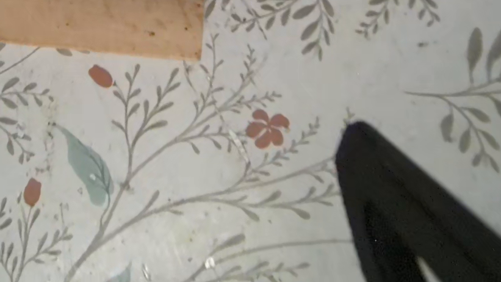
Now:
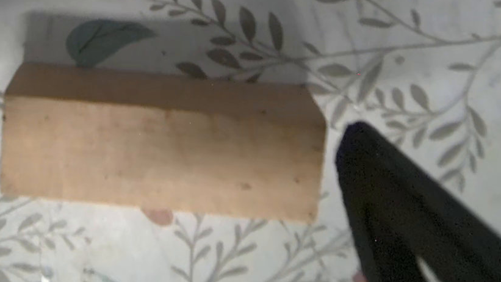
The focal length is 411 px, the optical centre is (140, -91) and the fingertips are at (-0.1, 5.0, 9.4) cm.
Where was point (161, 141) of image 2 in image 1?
[94, 1]
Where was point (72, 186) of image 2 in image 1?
[36, 34]
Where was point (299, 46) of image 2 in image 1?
out of view
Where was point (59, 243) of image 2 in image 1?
[31, 101]
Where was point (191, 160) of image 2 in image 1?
[114, 14]
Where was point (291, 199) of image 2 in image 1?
[182, 43]
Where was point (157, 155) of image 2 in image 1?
[91, 11]
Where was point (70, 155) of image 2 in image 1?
[34, 11]
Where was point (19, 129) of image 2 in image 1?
out of view
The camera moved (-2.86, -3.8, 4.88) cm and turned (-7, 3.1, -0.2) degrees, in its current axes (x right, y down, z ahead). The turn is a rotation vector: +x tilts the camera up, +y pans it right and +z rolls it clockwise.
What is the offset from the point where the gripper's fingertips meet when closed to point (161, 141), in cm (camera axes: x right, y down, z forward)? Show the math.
In image 1: (94, 1)
Lens distortion: small
With the camera's turn undone = (94, 1) rotated by (7, -3.1, 0.2) degrees = (72, -50)
Disparity in y = -50 − 141 = -191 px
Pixels from centre = -50 − (-91) = 41 px
Depth = (focal length × move down − pixels from centre × move ahead) / disparity = (411 × (-3.8) − 41 × 4.88) / (-191) = (-1561.8 − 200.08) / (-191) = -1761.88 / (-191) = 9.2 cm
Right of the camera ≈ 0.5 cm
Down from the camera ≈ 4.9 cm
From the fingertips = (right, down, depth) − fingertips = (0.5, 4.9, 9.2) − (-0.1, 5.0, 9.4) = (0.6, -0.1, -0.2) cm
Between the fingers? yes
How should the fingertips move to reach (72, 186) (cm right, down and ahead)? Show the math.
In image 1: (36, 34)
Lens distortion: small
With the camera's turn undone = (36, 34) rotated by (7, -3.1, 0.2) degrees = (15, -18)
Disparity in y = -18 − 186 = -204 px
Pixels from centre = -18 − (-91) = 73 px
Depth = (focal length × move down − pixels from centre × move ahead) / disparity = (411 × (-3.8) − 73 × 4.88) / (-204) = (-1561.8 − 356.24) / (-204) = -1918.04 / (-204) = 9.4 cm
Right of the camera ≈ -1.5 cm
Down from the camera ≈ 5.9 cm
From the fingertips = (right, down, depth) − fingertips = (-1.5, 5.9, 9.4) − (-0.1, 5.0, 9.4) = (-1.4, 0.9, 0.0) cm
Between the fingers? yes
